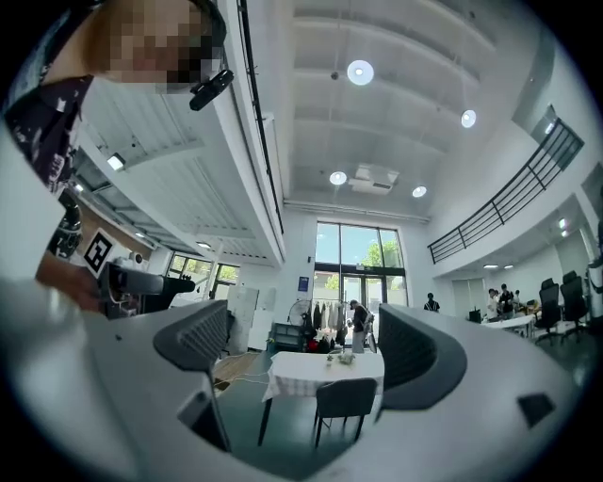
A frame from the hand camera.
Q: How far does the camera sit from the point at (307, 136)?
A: approx. 3.69 m
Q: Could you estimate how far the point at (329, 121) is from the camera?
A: approx. 3.23 m
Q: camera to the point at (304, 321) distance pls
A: approx. 3.52 m
